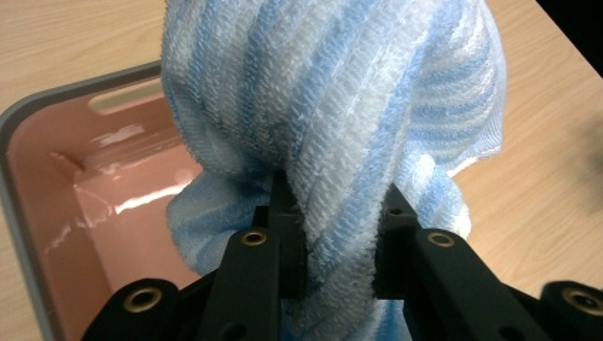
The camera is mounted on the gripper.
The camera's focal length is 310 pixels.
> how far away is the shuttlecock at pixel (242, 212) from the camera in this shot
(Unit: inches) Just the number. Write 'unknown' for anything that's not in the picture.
unknown
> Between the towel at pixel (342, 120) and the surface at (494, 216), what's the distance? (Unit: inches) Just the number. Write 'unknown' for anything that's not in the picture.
14.1
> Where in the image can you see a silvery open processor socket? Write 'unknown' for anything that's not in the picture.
unknown
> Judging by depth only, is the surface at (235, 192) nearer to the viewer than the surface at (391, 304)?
no
